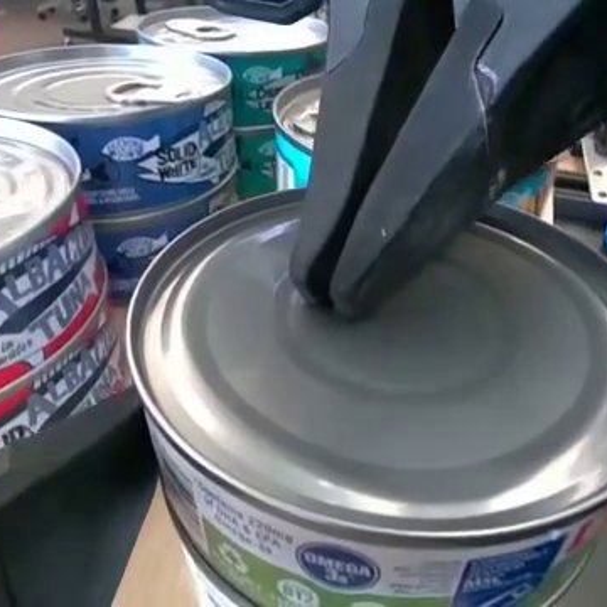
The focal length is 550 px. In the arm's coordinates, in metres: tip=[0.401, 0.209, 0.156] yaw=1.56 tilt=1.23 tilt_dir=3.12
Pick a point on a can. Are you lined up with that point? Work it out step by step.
Can: at (430, 498)
Spot straight below the gripper: (382, 404)
Error right in the picture ≈ 0.001 m
Error up in the picture ≈ -0.034 m
Picture right, in the arm's axes = (cos(yaw), sin(yaw)) = (cos(1.56), sin(1.56)) = (0.011, 1.000)
Picture up, in the arm's axes = (-sin(yaw), cos(yaw)) = (-1.000, 0.011)
Move = error right * picture right + error up * picture up = 0.001 * (0.011, 1.000) + (-0.034) * (-1.000, 0.011) = (0.034, 0.001) m
New position = tip + move = (0.401, 0.209) + (0.034, 0.001) = (0.435, 0.210) m
Distance to move = sqrt(0.034^2 + 0.001^2) = 0.034 m
Lined up (within 0.02 m)? 0.034 >= 0.02, so no
